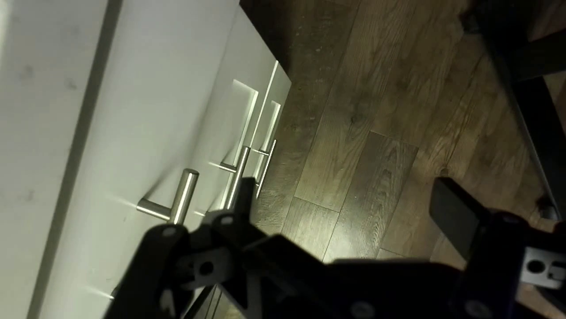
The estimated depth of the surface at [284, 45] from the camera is 1.015 m.
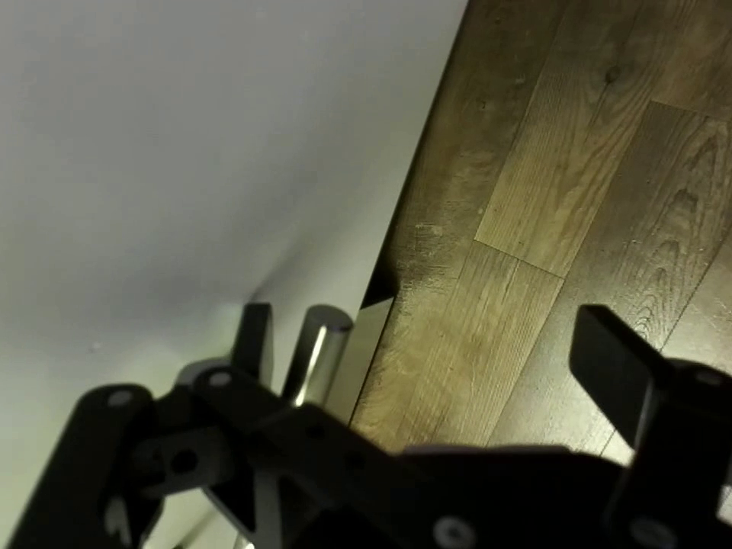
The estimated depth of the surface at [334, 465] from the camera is 0.085 m.
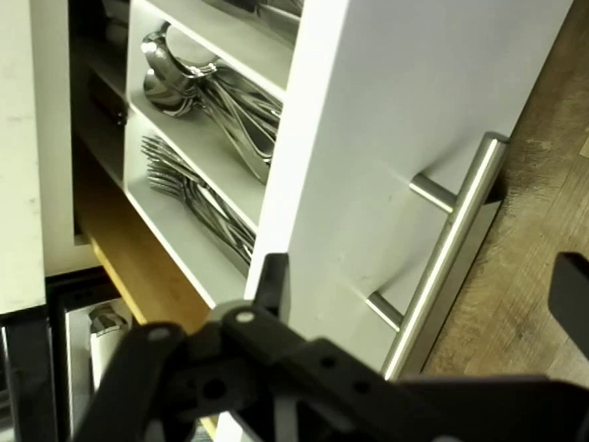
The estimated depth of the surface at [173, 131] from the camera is 0.438 m.
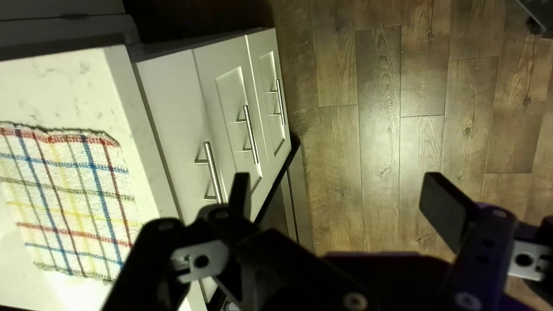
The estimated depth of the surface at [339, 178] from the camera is 1.411 m.
